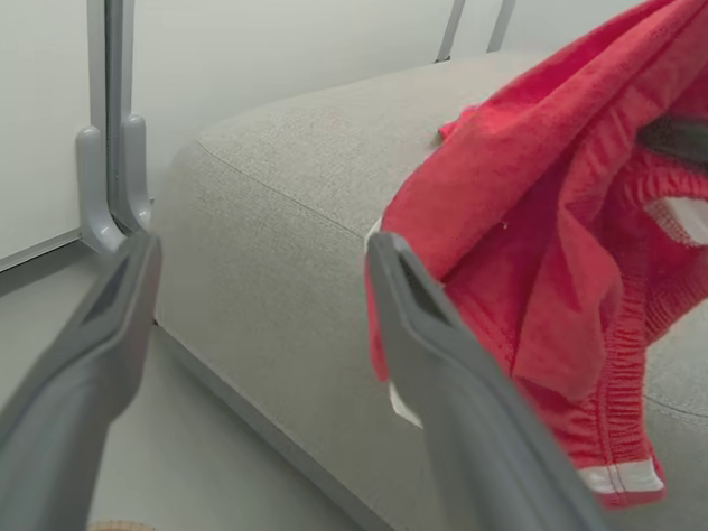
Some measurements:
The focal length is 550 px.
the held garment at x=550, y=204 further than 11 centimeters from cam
Yes
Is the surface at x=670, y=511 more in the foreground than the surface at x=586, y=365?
No
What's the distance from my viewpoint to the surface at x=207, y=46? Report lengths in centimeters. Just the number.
83.2
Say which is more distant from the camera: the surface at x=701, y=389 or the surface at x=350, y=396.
surface at x=350, y=396
